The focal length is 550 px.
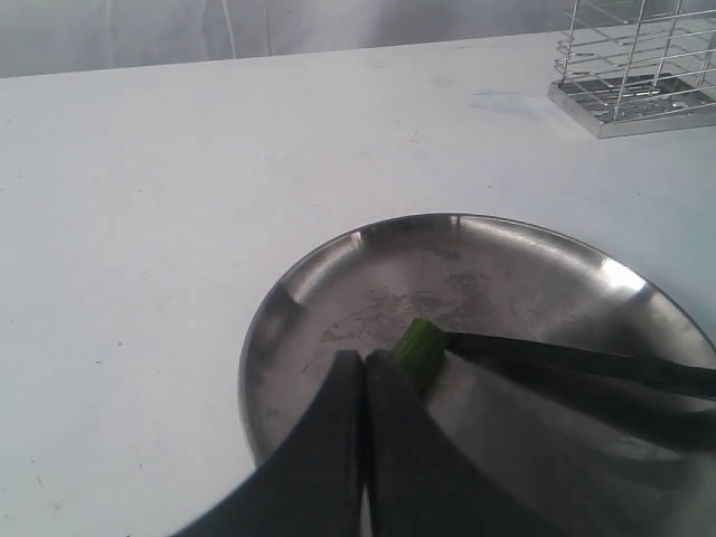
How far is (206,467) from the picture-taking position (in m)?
0.246

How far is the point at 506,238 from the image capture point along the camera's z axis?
14.83 inches

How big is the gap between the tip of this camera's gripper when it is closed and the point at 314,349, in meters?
0.188

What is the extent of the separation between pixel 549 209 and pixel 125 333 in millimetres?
311

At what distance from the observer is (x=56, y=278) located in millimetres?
348

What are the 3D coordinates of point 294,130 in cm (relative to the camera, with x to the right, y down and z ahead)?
(-6.0, -11.0, 53.3)

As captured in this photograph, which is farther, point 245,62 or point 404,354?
point 245,62

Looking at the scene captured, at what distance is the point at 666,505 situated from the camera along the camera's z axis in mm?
231

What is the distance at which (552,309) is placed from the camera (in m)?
0.330

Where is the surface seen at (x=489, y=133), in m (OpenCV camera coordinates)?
(0.128, -0.106, 0.530)

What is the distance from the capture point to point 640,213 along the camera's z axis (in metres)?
0.424

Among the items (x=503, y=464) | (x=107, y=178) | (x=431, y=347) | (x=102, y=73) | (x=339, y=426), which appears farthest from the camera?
(x=102, y=73)

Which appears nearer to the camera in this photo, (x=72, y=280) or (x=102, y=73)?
(x=72, y=280)

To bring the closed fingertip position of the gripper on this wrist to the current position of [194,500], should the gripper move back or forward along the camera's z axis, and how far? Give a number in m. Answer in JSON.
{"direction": "forward", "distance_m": 0.114}

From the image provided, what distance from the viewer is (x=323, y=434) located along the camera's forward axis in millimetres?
82

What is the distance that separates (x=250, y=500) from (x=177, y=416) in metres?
0.221

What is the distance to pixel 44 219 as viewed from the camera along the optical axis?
0.400 meters

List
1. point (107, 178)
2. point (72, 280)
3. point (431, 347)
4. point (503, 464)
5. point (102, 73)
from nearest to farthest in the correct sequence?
point (503, 464)
point (431, 347)
point (72, 280)
point (107, 178)
point (102, 73)

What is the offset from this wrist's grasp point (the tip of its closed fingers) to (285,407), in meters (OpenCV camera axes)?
(-0.037, 0.050, 0.155)

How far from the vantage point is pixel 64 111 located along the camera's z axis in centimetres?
55.9

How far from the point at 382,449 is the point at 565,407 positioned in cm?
23.0

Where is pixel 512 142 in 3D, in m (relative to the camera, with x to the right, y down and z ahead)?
(0.146, -0.094, 0.516)

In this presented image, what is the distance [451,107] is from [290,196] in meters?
0.232

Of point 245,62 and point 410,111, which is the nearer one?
point 410,111

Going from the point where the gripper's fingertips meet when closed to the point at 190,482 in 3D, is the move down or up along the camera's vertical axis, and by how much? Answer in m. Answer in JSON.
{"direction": "down", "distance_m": 0.072}

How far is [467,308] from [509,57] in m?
0.480

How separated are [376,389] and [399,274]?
259 millimetres
